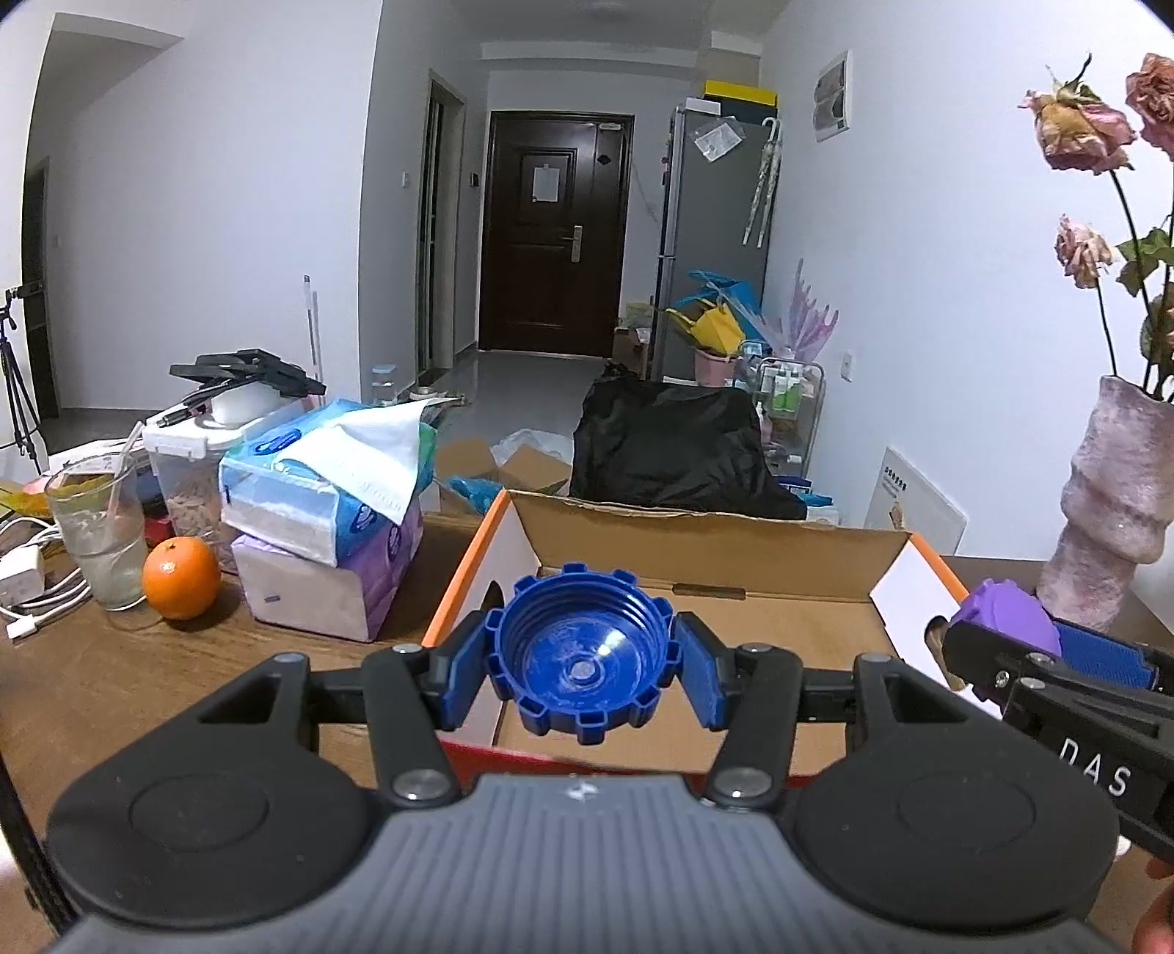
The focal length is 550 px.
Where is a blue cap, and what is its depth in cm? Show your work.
Pixel: (585, 654)
Edge pixels: (492, 682), (669, 626)
Span in pixels = √((669 − 492)² + (682 − 626)²) = 186 px
Real span ≈ 4.8 cm
Depth = focal length × real span / span in pixels = 550 × 4.8 / 186 = 14.2 cm
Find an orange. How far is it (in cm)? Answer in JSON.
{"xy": [181, 571], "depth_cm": 30.1}
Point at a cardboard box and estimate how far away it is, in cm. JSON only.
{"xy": [829, 594], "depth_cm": 40.6}
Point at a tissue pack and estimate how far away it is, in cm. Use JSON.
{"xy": [344, 601], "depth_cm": 31.6}
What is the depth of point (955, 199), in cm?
93.1
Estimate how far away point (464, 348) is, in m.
4.355
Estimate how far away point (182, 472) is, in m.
0.335
